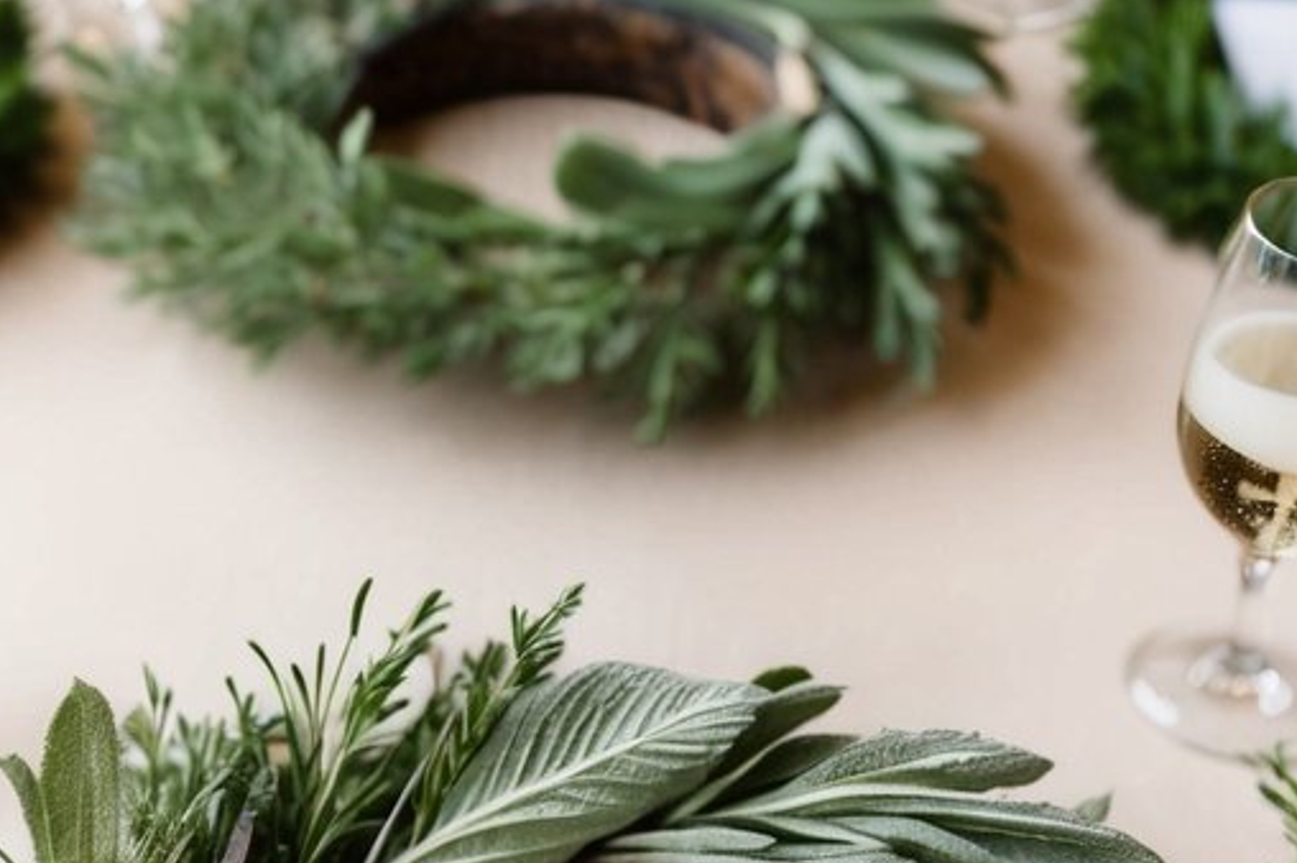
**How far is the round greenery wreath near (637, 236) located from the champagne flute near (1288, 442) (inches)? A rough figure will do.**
8 in

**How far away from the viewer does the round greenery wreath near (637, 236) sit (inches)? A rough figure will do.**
43 in

